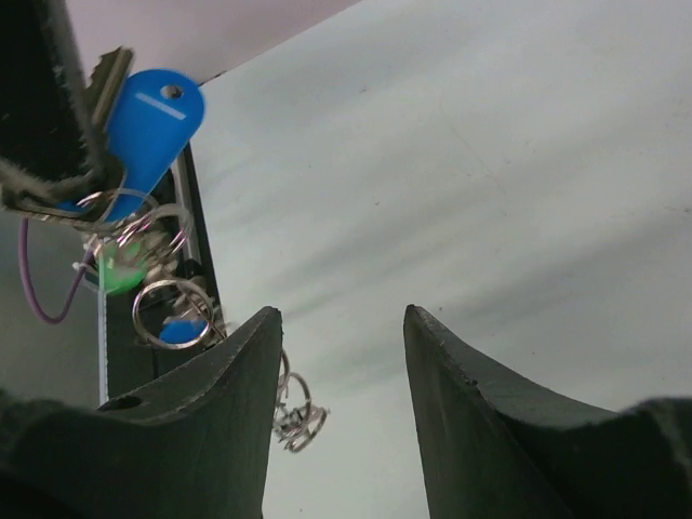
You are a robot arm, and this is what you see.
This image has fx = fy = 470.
1. Estimate how far from the lens the surface at (311, 162) is.
Options: 54.7 centimeters | 29.3 centimeters | 15.7 centimeters
54.7 centimeters
2. What is the depth value of the surface at (668, 261)?
Options: 37.3 centimeters | 17.8 centimeters
37.3 centimeters
3. Between the surface at (555, 85) and the surface at (668, 261), how far is it?
Options: 22.0 centimeters | 33.1 centimeters
22.0 centimeters
4. distance camera the surface at (435, 181)
Options: 48.0 centimeters | 22.6 centimeters
48.0 centimeters
5. What distance separates the surface at (478, 156) from the camera?
Options: 24.6 centimeters | 92.3 centimeters | 47.7 centimeters
47.7 centimeters
